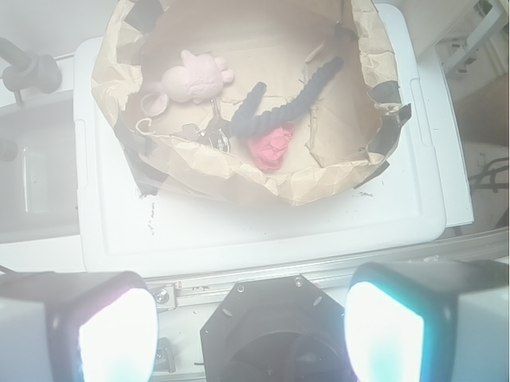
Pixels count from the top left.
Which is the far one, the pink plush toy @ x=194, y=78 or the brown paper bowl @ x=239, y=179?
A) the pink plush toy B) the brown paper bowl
A) the pink plush toy
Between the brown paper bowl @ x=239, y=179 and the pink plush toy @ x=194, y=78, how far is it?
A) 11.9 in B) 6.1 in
B) 6.1 in
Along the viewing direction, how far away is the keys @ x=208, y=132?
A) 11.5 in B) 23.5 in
A) 11.5 in
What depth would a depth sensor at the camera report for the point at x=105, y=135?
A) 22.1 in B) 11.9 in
B) 11.9 in
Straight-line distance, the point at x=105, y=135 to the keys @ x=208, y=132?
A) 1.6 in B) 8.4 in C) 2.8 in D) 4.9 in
D) 4.9 in
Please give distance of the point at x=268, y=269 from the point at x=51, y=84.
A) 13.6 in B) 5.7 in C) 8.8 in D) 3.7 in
A) 13.6 in
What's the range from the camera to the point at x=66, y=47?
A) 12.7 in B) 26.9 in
A) 12.7 in
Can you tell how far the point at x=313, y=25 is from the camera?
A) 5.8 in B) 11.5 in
B) 11.5 in
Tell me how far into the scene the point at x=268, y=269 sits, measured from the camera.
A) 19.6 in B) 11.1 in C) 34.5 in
B) 11.1 in
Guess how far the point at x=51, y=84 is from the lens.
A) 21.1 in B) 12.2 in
B) 12.2 in
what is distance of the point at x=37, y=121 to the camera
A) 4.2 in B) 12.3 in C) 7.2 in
B) 12.3 in
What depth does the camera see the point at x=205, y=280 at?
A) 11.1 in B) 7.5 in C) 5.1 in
A) 11.1 in
